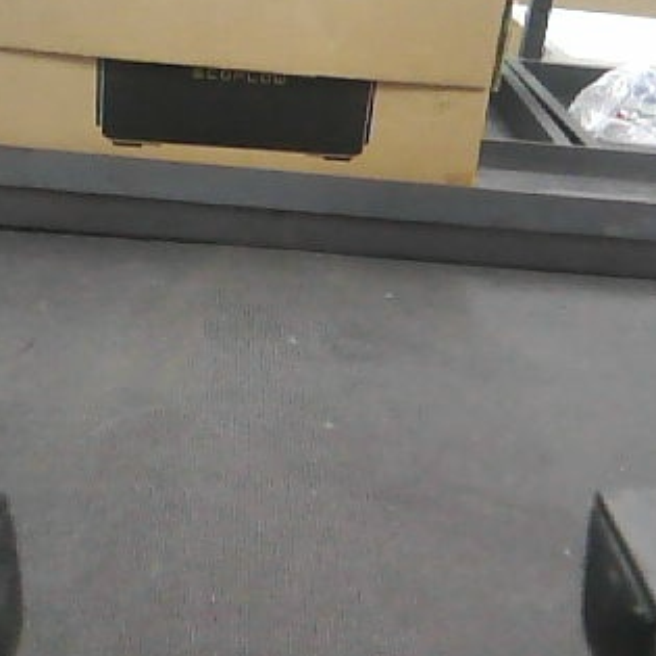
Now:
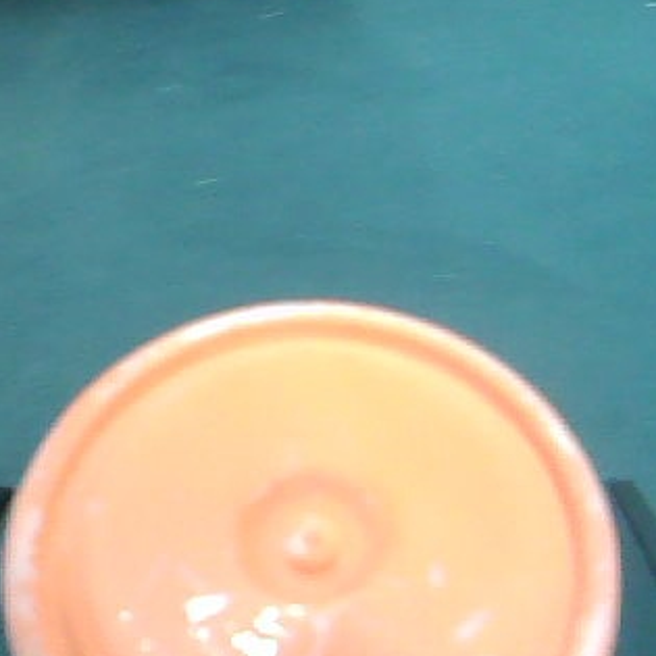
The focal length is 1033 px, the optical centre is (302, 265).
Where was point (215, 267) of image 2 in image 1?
[332, 504]
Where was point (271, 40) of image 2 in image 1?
[389, 316]
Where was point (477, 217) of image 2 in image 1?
[593, 500]
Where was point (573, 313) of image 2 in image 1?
out of view
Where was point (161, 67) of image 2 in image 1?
[285, 323]
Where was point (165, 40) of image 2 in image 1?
[290, 302]
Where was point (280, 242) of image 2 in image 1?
[396, 491]
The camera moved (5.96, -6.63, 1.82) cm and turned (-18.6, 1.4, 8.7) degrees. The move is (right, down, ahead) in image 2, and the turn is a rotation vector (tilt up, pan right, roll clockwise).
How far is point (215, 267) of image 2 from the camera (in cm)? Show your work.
In image 1: (332, 504)
Lens distortion: small
Without the rotation = (332, 504) rotated by (18.6, -1.4, -8.7) degrees = (316, 160)
Shift in y = 160 - 267 = -107 px
Pixels from centre = 160 - 265 = -105 px
Depth = (focal length * move down - pixels from centre * move ahead) / shift = (1033 * (-6.63) - (-105) * 1.82) / (-107) = (-6848.79 - (-191.1)) / (-107) = -6657.69 / (-107) = 62.2 cm
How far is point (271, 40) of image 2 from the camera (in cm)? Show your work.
In image 1: (389, 316)
Lens distortion: small
Without the rotation = (389, 316) rotated by (18.6, -1.4, -8.7) degrees = (347, -38)
Shift in y = -38 - 40 = -78 px
Pixels from centre = -38 - 265 = -303 px
Depth = (focal length * move down - pixels from centre * move ahead) / shift = (1033 * (-6.63) - (-303) * 1.82) / (-78) = (-6848.79 - (-551.46)) / (-78) = -6297.33 / (-78) = 80.7 cm
